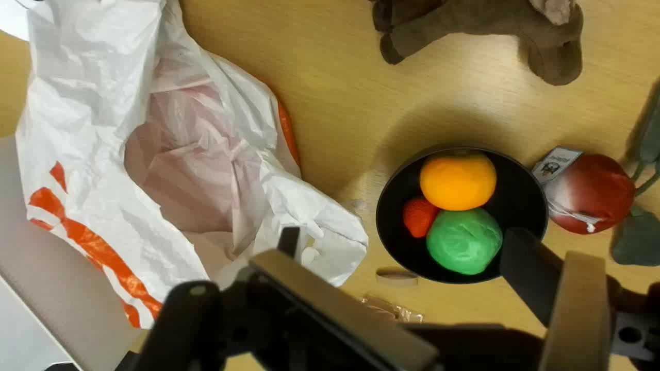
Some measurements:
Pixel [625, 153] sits 15.4 inches from the camera.
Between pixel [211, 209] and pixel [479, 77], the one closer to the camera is pixel [479, 77].
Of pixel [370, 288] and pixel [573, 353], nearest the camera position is pixel [573, 353].
